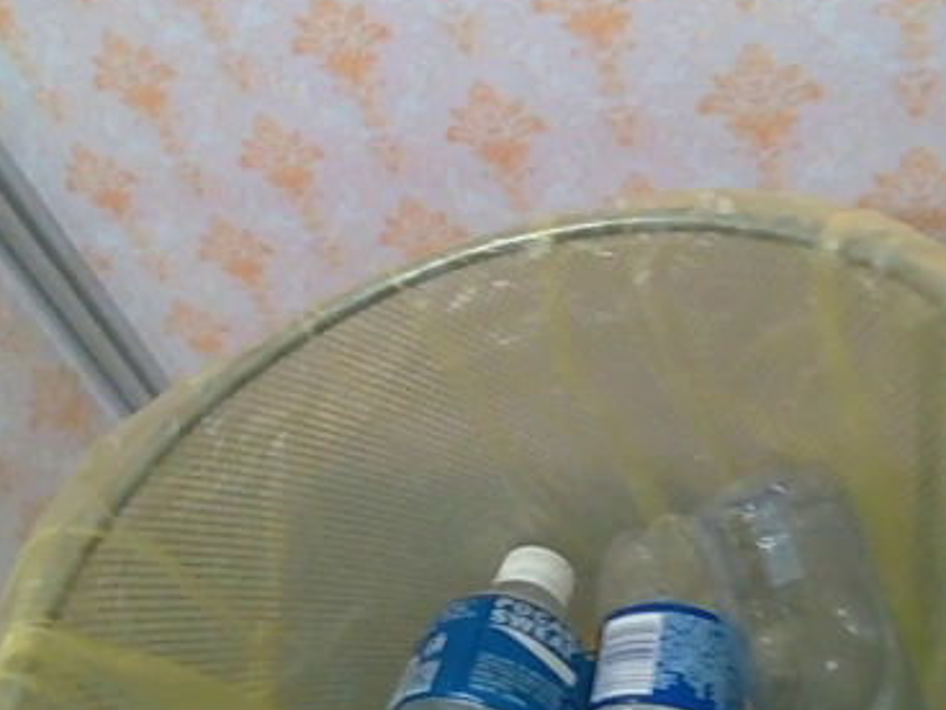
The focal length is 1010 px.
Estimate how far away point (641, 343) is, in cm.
34.1
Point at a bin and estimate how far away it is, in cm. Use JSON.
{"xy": [224, 590], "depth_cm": 31.4}
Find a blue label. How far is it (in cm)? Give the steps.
Pixel: (494, 652)
Edges: (418, 649), (588, 689)
Size in the image = sqrt((588 - 418)**2 + (689 - 649)**2) = 175 px
Physical size ~ 6.0 cm
Depth = focal length * physical size / size in the image = 1010 * 6.0 / 175 = 34.6 cm
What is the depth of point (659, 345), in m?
0.34
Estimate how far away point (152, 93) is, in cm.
58.5
